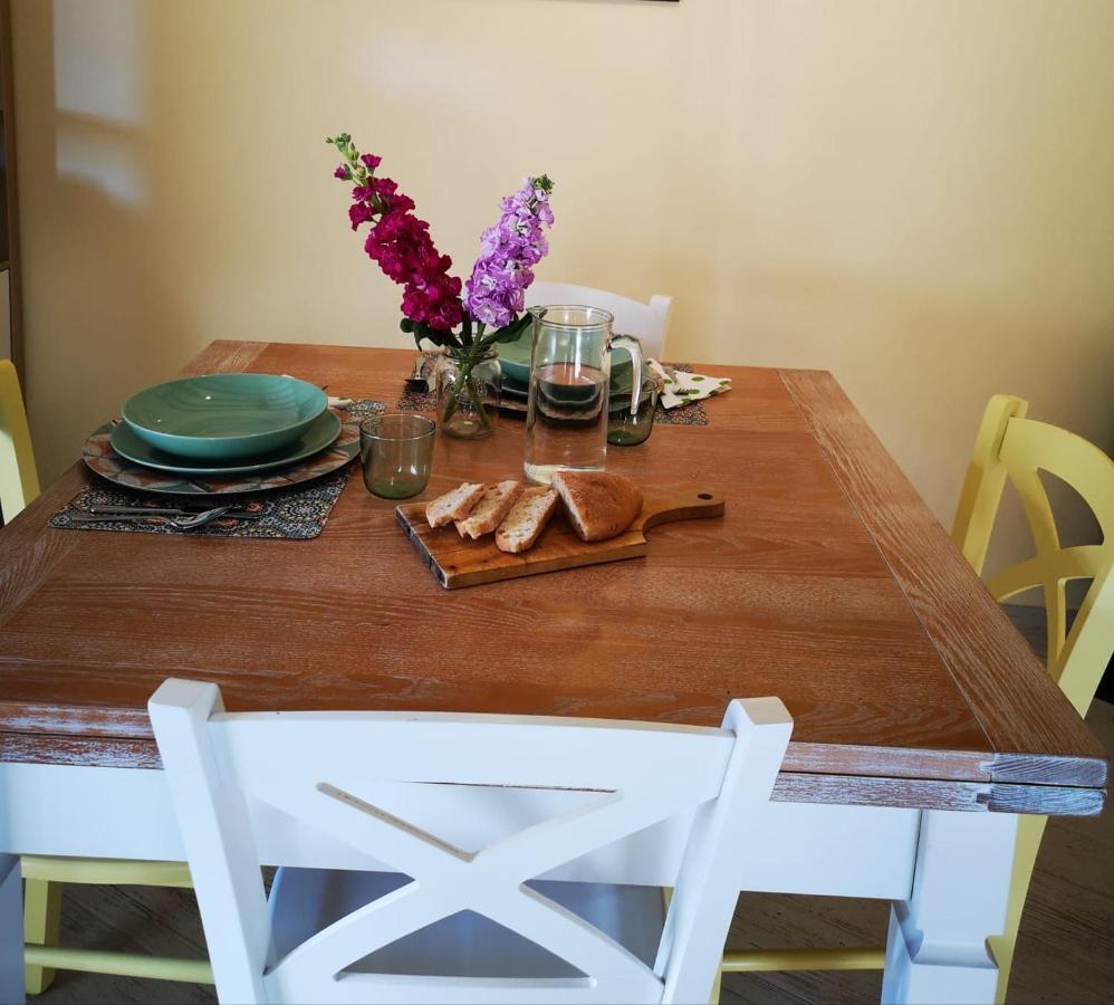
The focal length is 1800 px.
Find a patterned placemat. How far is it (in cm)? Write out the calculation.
Location: (270, 507)
Endpoints: (49, 524), (344, 484)
Apparent size = √((344 - 49)² + (524 - 484)²) = 298 px
Real size ≈ 33.5 cm
Distance from the camera = focal length × real size / apparent size = 1800 × 33.5 / 298 = 202.3 cm
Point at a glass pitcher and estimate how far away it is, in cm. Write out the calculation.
Location: (573, 390)
Endpoints: (546, 484), (586, 307)
Apparent size = √((586 - 546)² + (484 - 307)²) = 181 px
Real size ≈ 21.0 cm
Distance from the camera = focal length × real size / apparent size = 1800 × 21.0 / 181 = 208.8 cm
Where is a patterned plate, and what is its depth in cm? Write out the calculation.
Location: (215, 485)
Endpoints: (90, 469), (358, 451)
Apparent size = √((358 - 90)² + (469 - 451)²) = 269 px
Real size ≈ 31.2 cm
Distance from the camera = focal length × real size / apparent size = 1800 × 31.2 / 269 = 208.8 cm
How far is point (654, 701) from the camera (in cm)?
166.8
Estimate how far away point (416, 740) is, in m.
1.429
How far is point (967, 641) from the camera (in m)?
1.808
